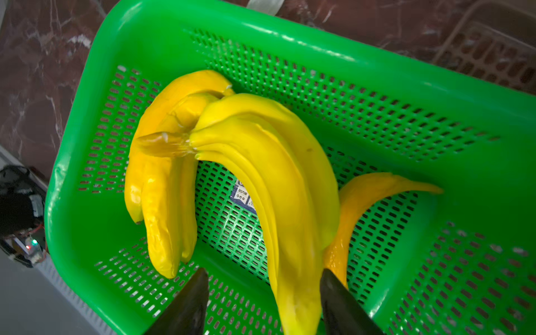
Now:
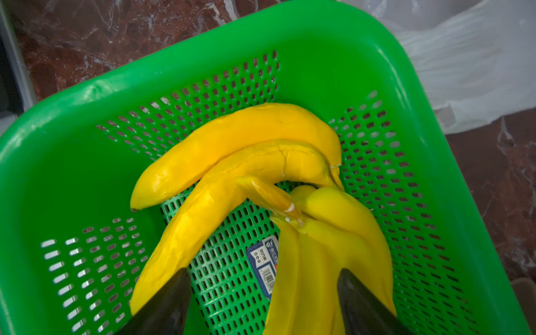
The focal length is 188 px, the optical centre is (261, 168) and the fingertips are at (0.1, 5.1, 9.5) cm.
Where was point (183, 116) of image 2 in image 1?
[122, 143]
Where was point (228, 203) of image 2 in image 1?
[161, 170]
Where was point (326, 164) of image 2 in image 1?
[210, 94]
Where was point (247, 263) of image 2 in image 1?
[238, 206]
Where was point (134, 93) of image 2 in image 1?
[76, 156]
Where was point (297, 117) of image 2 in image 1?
[174, 87]
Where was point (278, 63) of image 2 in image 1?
[132, 69]
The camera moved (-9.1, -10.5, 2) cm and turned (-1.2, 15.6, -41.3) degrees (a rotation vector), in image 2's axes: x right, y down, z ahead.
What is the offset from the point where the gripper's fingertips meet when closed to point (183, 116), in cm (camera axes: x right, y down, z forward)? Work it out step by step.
In image 1: (122, 143)
Lens distortion: small
Without the rotation = (122, 143) rotated by (1.2, -15.6, 41.3) degrees = (98, 3)
Disparity in y = 3 - 116 = -113 px
Pixels from centre = 3 - 168 = -165 px
Depth = (focal length * move down - pixels from centre * move ahead) / disparity = (188 * (-10.5) - (-165) * 2) / (-113) = (-1974 - (-330)) / (-113) = -1644 / (-113) = 14.5 cm
Right of the camera: about -6.0 cm
Down from the camera: about -3.8 cm
Offset = (right, down, depth) - fingertips = (-6.0, -3.8, 14.5) - (0.1, 5.1, 9.5) = (-6.1, -8.9, 5.0) cm
If I closed now, would that point be between the fingertips? no
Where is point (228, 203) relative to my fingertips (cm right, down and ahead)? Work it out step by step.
In image 1: (161, 170)
Lens distortion: small
Without the rotation = (161, 170) rotated by (1.2, -15.6, 41.3) degrees = (119, 66)
Disparity in y = 66 - 203 = -137 px
Pixels from centre = 66 - 168 = -102 px
Depth = (focal length * move down - pixels from centre * move ahead) / disparity = (188 * (-10.5) - (-102) * 2) / (-137) = (-1974 - (-204)) / (-137) = -1770 / (-137) = 12.9 cm
Right of the camera: about -2.3 cm
Down from the camera: about 2.2 cm
Offset = (right, down, depth) - fingertips = (-2.3, 2.2, 12.9) - (0.1, 5.1, 9.5) = (-2.4, -2.9, 3.4) cm
If I closed now, would that point be between the fingertips? no
